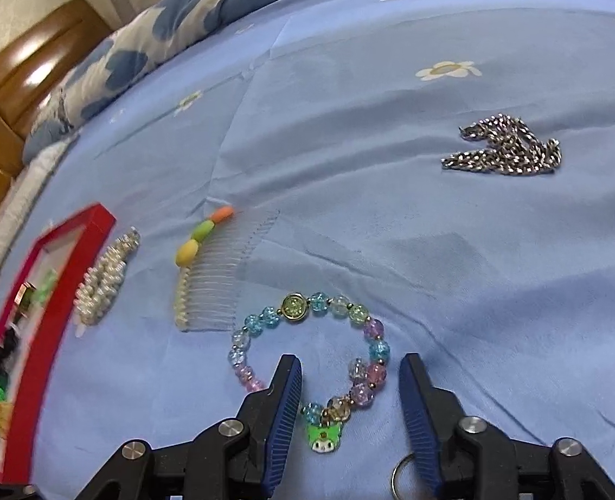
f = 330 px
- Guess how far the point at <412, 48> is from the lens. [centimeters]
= 25.7
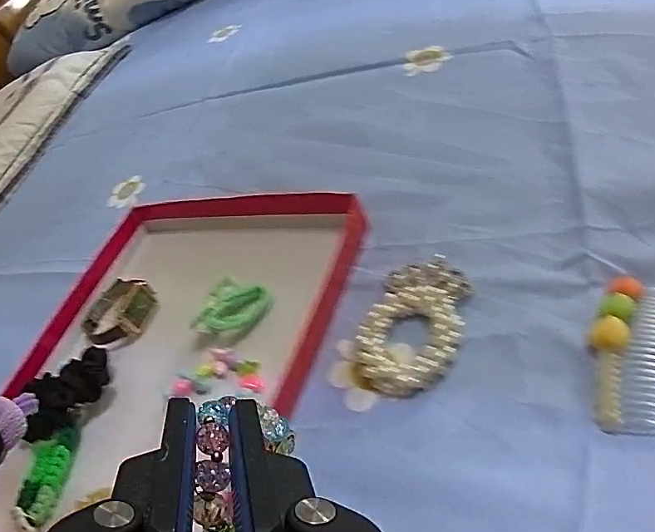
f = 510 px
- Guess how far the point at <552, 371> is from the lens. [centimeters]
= 23.2
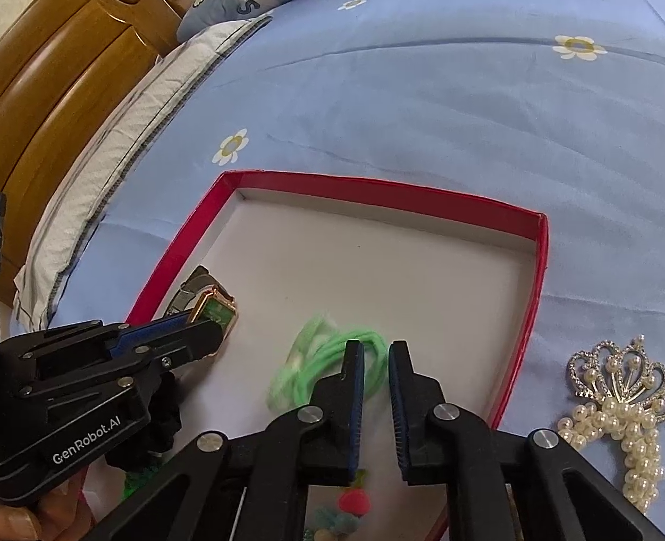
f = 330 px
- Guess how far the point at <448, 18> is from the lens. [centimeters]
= 24.3
